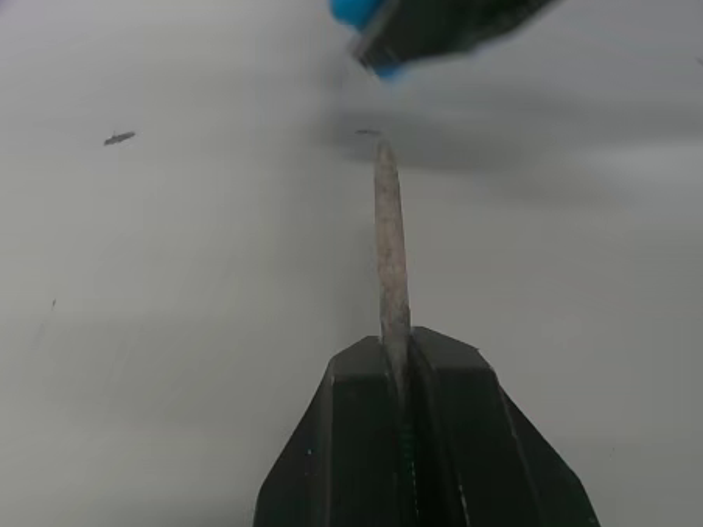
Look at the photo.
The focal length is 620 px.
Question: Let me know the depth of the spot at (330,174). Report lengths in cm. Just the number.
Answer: 15.1

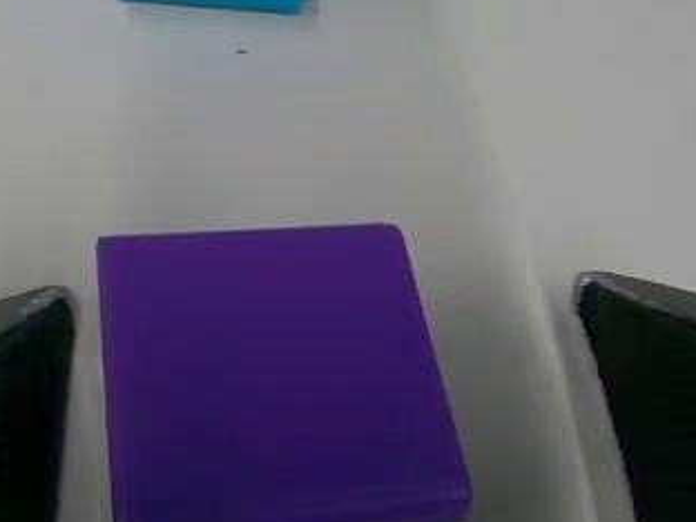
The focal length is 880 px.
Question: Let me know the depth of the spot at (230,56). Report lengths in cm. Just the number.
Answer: 13.2

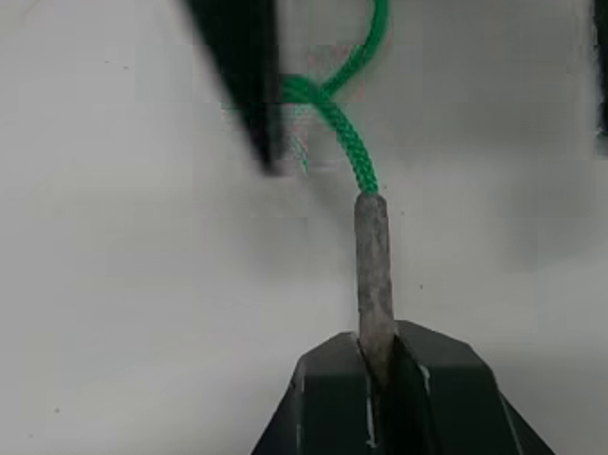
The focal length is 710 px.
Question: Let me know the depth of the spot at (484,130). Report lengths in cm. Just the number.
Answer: 12.0

